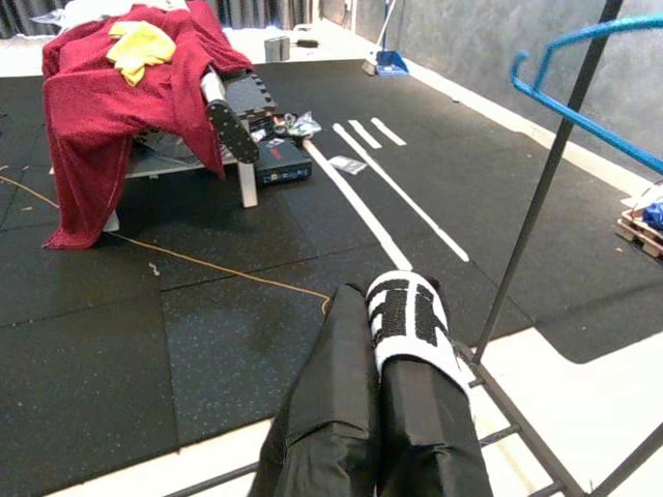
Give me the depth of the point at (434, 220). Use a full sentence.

The camera is separated from the point at (434, 220) by 1.45 m.

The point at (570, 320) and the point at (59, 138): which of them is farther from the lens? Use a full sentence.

For the point at (570, 320) versus the point at (59, 138), the deeper object is the point at (570, 320).

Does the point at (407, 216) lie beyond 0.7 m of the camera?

Yep.

